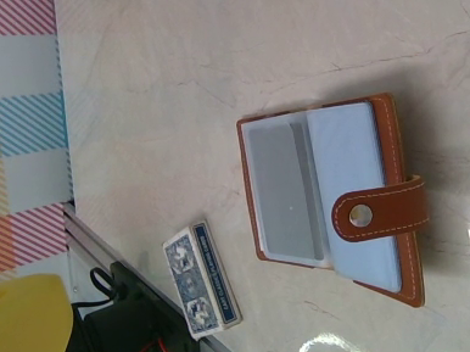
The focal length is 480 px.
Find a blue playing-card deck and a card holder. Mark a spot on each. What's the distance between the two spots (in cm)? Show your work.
Blue playing-card deck: pixel (208, 302), depth ≈ 39.5 cm
Card holder: pixel (375, 253), depth ≈ 24.5 cm
Gap in the image plane ≈ 14.1 cm
Depth gap = 39.5 − 24.5 = 15.0 cm
Distance = √(gap in the image plane² + depth gap²) = √(14.1² + 15.0²) = 20.6 cm
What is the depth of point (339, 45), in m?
0.274
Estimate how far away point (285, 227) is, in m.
0.313
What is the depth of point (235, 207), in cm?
37.9
